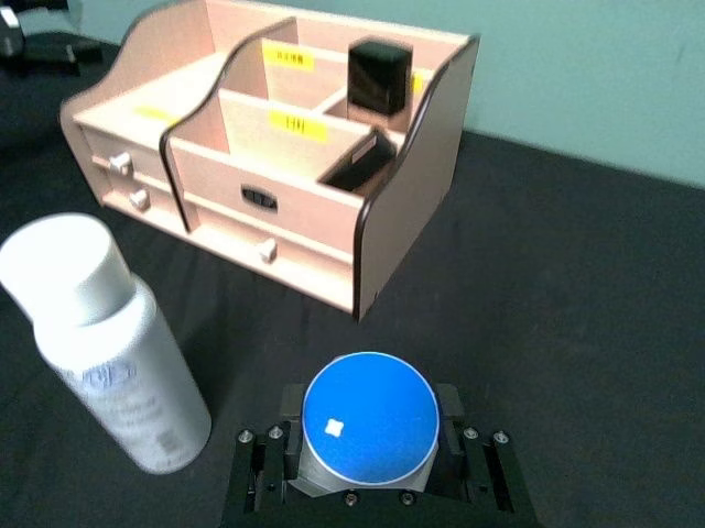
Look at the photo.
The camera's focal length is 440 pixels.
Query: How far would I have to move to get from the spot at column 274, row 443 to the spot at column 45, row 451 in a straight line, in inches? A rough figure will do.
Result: 7
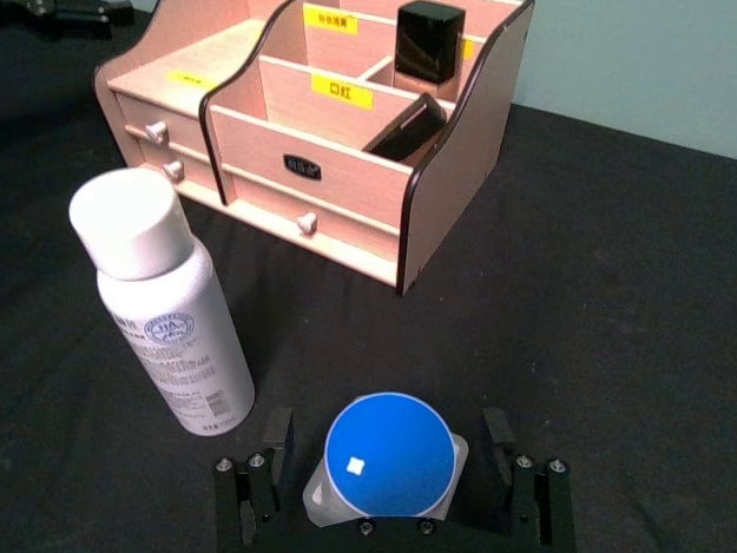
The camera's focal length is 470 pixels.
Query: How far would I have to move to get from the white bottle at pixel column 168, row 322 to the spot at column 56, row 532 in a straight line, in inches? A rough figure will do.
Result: 5
